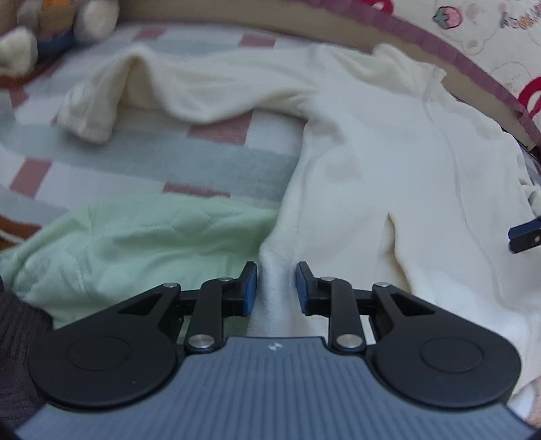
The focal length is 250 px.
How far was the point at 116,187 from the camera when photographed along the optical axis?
20.1cm

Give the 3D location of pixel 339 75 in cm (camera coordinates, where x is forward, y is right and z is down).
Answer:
(34.2, 10.4, -23.0)

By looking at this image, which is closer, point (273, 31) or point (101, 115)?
point (101, 115)

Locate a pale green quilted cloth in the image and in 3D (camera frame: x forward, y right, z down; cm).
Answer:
(135,244), at (15.9, -9.6, 1.6)

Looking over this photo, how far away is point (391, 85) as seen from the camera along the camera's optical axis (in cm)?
35.8

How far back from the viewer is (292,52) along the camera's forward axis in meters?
0.370

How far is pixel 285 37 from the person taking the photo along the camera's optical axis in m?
0.442

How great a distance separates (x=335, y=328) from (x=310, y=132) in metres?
0.215

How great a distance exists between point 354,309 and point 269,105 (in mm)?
263

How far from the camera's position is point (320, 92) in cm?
29.3

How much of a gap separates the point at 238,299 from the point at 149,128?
232mm

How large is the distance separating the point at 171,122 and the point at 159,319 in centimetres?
24.2

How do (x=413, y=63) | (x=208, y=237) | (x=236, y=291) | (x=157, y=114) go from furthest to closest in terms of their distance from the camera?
(x=413, y=63) > (x=157, y=114) > (x=208, y=237) > (x=236, y=291)

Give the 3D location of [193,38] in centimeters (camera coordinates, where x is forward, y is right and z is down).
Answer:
(38.7, -15.8, -36.3)

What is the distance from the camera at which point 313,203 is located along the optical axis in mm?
186

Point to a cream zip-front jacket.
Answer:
[389,162]

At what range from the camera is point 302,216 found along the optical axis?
0.177 m

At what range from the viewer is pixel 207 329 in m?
0.068
